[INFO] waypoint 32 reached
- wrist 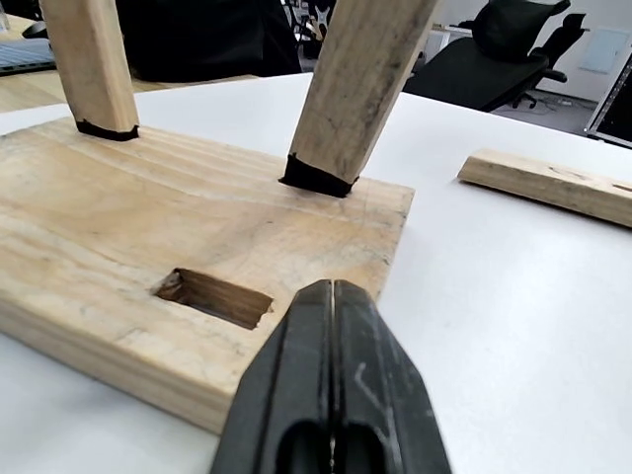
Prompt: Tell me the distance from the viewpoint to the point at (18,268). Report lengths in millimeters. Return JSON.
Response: {"estimate_mm": 94}

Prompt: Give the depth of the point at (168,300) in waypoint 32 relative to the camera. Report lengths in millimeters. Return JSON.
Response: {"estimate_mm": 101}

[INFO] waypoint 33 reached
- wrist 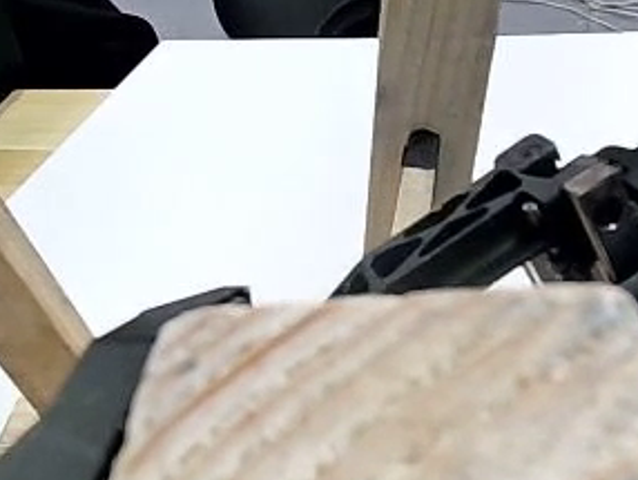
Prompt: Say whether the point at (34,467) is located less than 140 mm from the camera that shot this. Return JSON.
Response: {"estimate": true}

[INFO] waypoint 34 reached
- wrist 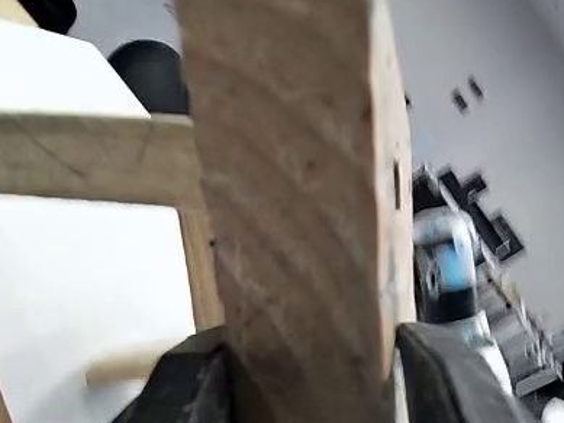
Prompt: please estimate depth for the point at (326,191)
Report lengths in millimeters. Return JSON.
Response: {"estimate_mm": 73}

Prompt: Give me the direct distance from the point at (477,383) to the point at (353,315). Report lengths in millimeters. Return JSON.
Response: {"estimate_mm": 22}

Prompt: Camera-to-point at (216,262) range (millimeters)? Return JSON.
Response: {"estimate_mm": 77}

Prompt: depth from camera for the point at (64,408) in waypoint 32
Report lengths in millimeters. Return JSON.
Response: {"estimate_mm": 88}

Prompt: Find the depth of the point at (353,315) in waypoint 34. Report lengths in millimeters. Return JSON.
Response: {"estimate_mm": 72}

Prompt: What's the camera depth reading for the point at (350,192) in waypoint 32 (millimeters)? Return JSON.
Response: {"estimate_mm": 162}

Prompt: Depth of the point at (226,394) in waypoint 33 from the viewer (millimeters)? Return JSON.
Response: {"estimate_mm": 64}

